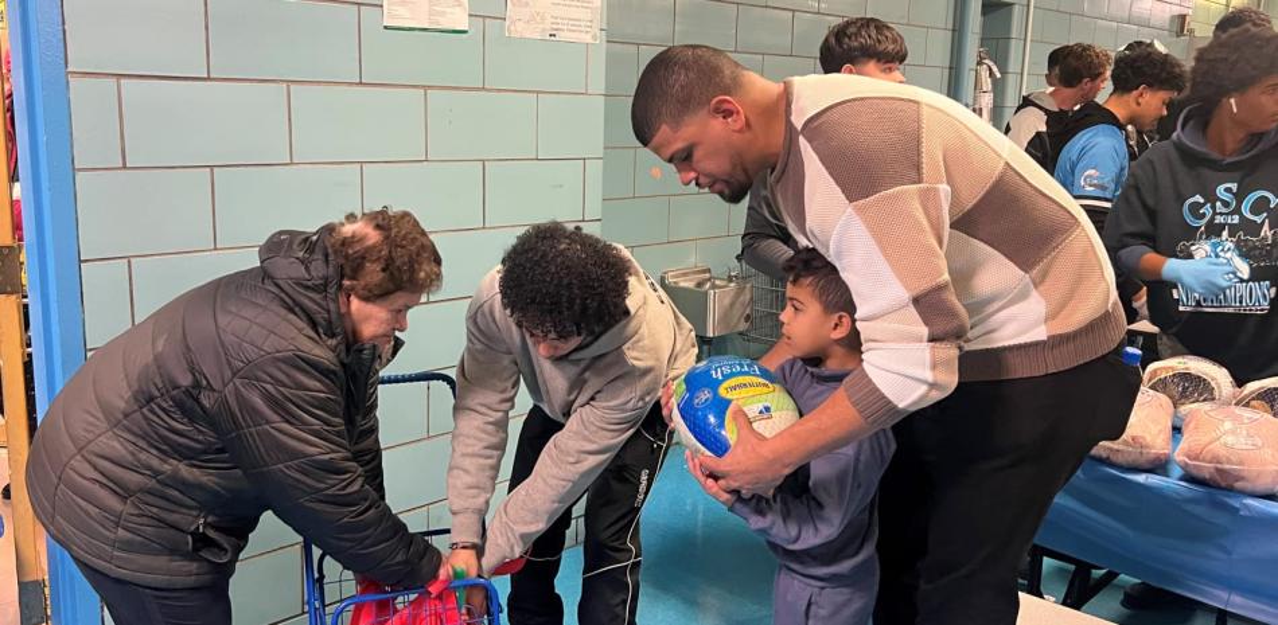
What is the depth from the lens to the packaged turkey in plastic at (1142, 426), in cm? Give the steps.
Edges: (1165, 395), (1110, 464)
Physical size across the line of sight ≈ 18.6 cm
Apparent size = √((1165 − 1110)² + (464 − 395)²) = 88 px
Focal length ≈ 930 px
Distance = focal length × physical size ÷ apparent size = 930 × 18.6 ÷ 88 = 196.6 cm
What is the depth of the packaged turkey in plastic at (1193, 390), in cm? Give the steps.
Edges: (1173, 421), (1238, 388)
Physical size across the line of sight ≈ 17.2 cm
Apparent size = √((1238 − 1173)² + (421 − 388)²) = 73 px
Distance = focal length × physical size ÷ apparent size = 930 × 17.2 ÷ 73 = 219.1 cm
